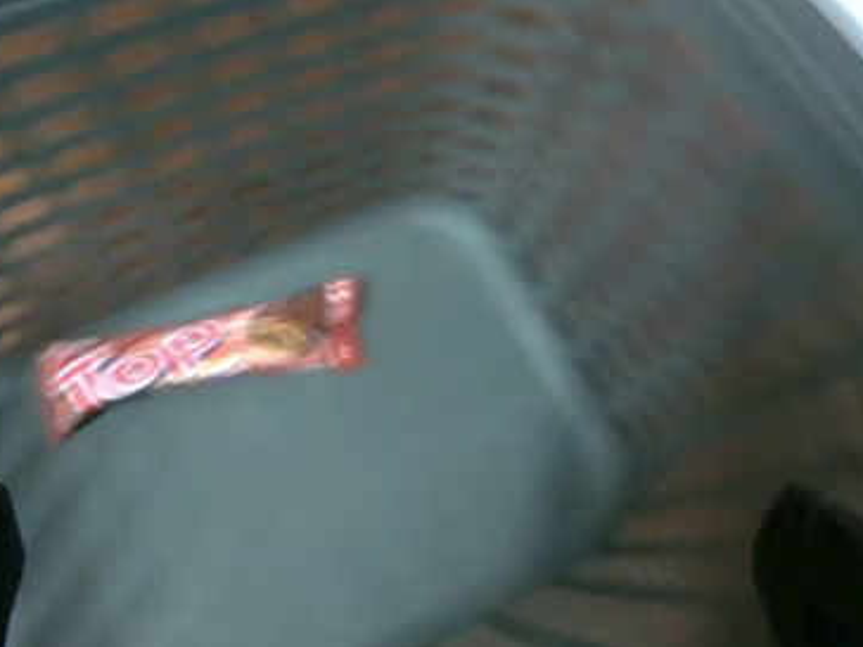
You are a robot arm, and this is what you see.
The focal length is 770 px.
| lateral correction for the grey basket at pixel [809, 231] | Right |
| fingertip plane to the grey basket | 0.16m |
| end effector to the red wrapped bar axial | 0.27m |
| fingertip-to-red wrapped bar lateral offset | Left by 0.10m |
